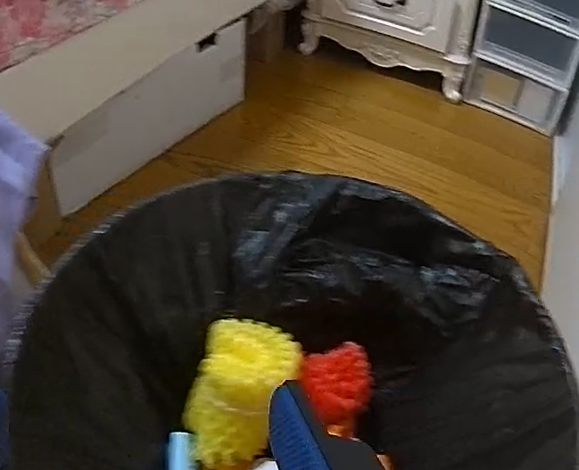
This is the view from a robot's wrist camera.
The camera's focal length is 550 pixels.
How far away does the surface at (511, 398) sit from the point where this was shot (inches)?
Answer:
10.3 in
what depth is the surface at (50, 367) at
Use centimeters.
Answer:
22.8 cm
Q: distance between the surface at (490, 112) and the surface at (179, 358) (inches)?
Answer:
61.8 in
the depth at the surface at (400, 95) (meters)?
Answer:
1.614 m
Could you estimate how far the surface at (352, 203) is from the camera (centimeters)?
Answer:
32.0 cm
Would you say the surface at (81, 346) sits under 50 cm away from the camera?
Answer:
yes
